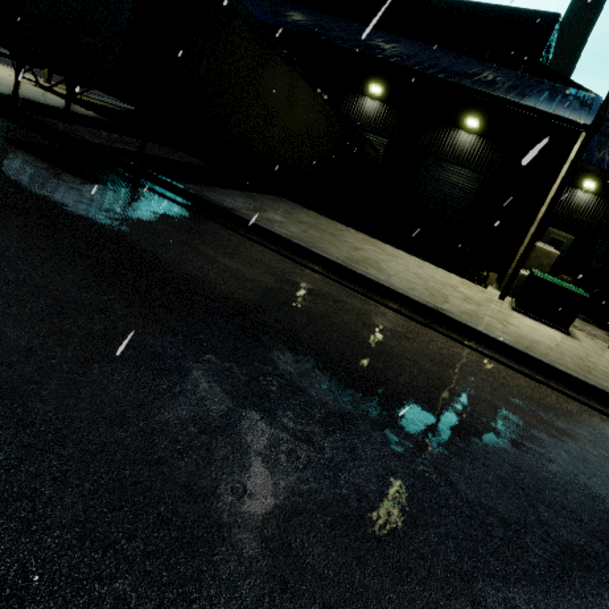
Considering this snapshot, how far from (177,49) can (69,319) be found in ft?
23.5

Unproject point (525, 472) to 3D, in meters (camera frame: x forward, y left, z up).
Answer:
(4.03, -2.21, -1.68)

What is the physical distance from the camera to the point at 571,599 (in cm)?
273

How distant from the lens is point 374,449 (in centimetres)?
358

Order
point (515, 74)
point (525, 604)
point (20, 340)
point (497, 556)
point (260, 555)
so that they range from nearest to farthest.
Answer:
point (260, 555), point (525, 604), point (497, 556), point (20, 340), point (515, 74)

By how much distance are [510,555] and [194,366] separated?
2.93 metres

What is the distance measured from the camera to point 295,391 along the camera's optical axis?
13.2 feet

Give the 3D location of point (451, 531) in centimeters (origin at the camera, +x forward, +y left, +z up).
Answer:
(296, -107, -165)

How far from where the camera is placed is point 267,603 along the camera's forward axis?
2.12m

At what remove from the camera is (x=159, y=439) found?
2.92 meters

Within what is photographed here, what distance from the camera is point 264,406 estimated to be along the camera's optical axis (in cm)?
365

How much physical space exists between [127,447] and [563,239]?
2649cm

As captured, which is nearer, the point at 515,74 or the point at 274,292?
the point at 274,292

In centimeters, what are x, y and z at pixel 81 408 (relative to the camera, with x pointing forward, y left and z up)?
(295, 149, -71)

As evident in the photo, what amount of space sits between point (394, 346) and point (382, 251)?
6.12 metres

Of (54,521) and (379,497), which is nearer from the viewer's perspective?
(54,521)

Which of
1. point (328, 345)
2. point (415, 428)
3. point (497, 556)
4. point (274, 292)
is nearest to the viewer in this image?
point (497, 556)

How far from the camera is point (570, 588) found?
9.23 feet

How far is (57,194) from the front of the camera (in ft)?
23.3

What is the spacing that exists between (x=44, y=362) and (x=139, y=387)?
686 millimetres

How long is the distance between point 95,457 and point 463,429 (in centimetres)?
349

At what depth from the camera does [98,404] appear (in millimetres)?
3037
